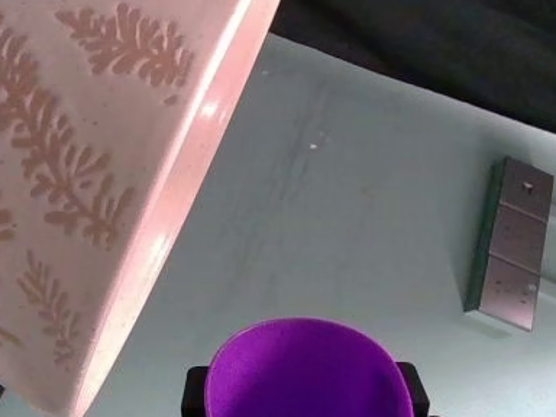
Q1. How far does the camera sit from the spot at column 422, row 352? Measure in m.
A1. 0.80m

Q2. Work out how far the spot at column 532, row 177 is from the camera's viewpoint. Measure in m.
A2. 0.90m

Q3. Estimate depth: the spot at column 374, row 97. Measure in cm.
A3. 92cm

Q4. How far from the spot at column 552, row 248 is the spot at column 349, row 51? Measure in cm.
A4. 44cm

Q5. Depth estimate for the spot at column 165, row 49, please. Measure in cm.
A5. 8cm

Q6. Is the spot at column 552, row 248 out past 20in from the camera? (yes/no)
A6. yes

